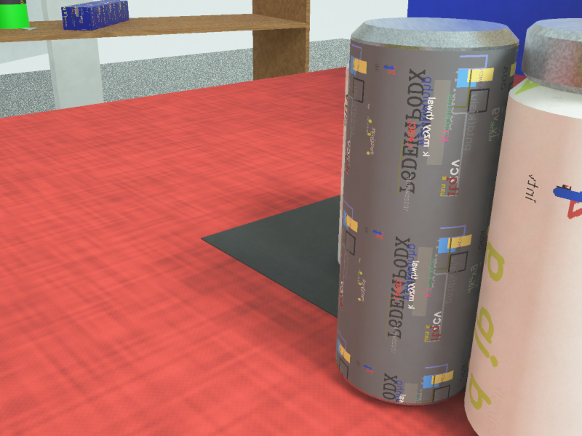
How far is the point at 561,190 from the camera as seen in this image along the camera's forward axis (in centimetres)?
16.4

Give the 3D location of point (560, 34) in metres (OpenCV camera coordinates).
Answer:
(0.068, -0.047, 0.159)

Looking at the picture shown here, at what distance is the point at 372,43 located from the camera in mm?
189

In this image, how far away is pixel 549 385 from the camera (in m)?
0.183

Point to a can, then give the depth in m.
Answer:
(418,200), 0.197 m

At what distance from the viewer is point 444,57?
0.180 meters

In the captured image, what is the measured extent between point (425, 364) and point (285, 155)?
326mm

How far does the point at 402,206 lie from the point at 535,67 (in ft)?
0.185

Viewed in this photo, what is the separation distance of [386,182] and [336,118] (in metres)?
0.461

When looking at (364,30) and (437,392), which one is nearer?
(364,30)

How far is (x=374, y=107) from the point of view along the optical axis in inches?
7.65

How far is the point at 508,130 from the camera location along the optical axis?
181mm

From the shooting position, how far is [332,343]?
0.890 feet

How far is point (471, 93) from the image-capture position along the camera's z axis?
0.185 meters

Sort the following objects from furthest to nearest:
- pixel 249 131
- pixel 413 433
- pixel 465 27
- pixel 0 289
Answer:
pixel 249 131 > pixel 0 289 > pixel 413 433 > pixel 465 27

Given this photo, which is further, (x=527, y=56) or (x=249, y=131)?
(x=249, y=131)

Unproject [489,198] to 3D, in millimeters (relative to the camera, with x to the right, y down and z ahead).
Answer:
(65, -7, 206)

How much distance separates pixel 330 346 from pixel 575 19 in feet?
0.512
